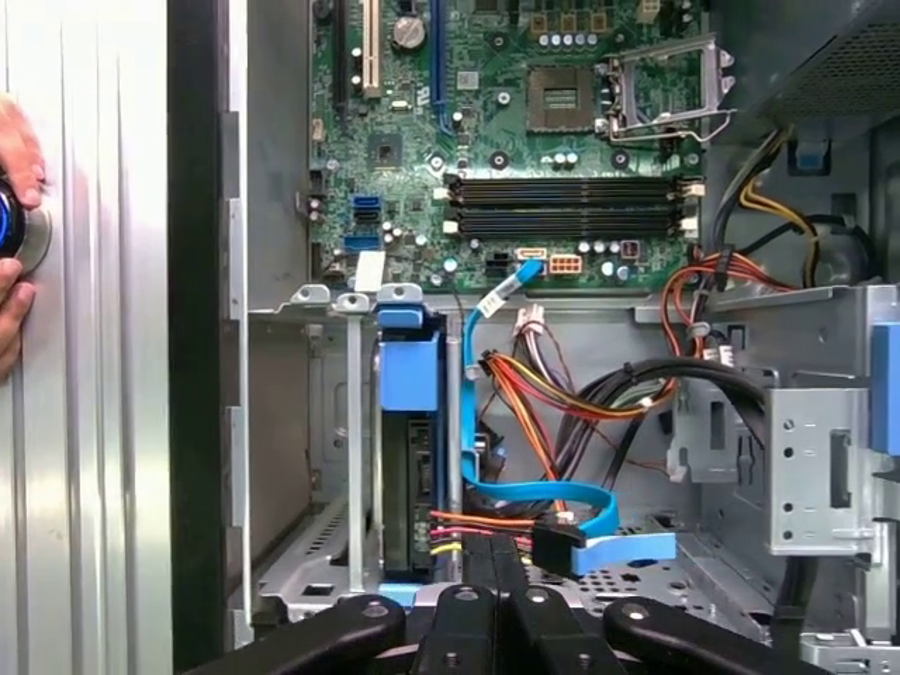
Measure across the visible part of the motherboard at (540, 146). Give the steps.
Real span ≈ 24.5 cm
Opposite edges: (312, 146), (701, 146)
Span in pixels = 701 − 312 = 389 px
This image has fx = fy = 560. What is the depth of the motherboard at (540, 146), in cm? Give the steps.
Depth = focal length × real span / span in pixels = 560 × 24.5 / 389 = 35.3 cm
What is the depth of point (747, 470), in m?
0.303
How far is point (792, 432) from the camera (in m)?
0.201
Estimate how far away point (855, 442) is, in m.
0.201
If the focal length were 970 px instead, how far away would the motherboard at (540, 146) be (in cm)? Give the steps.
Depth = focal length × real span / span in pixels = 970 × 24.5 / 389 = 61.1 cm
